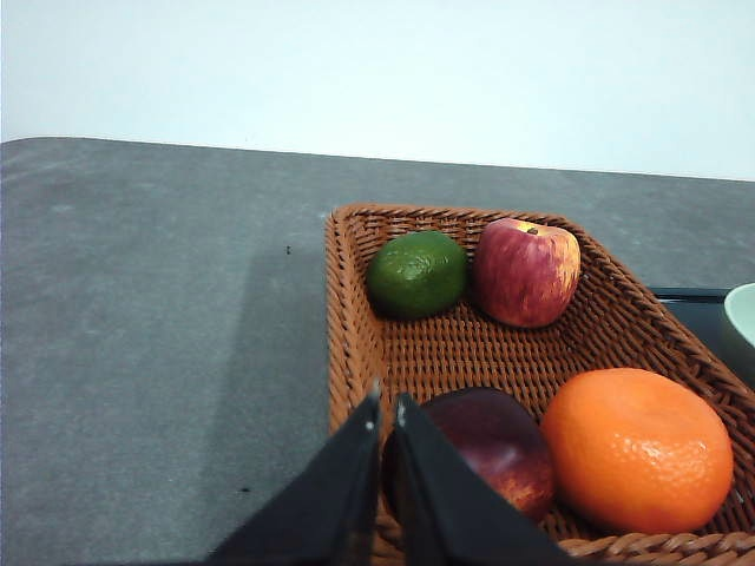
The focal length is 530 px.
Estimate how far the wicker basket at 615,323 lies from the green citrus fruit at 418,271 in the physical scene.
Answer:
about 127 mm
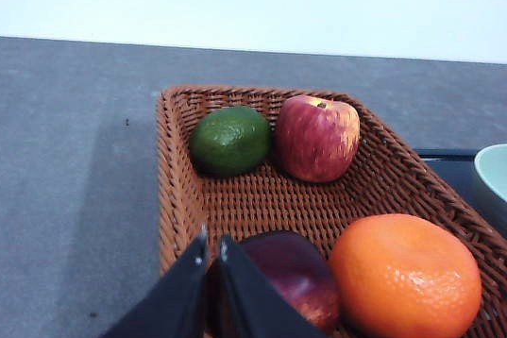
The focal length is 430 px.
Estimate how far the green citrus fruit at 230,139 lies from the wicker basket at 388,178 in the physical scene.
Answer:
about 128 mm
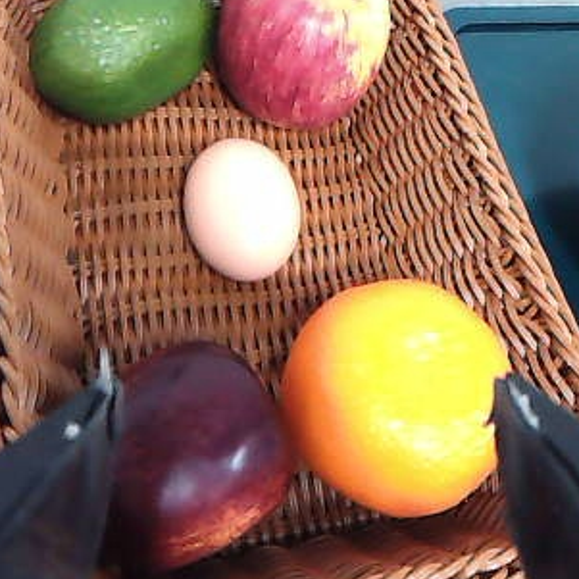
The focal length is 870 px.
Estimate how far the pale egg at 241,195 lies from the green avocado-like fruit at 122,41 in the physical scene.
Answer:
about 74 mm
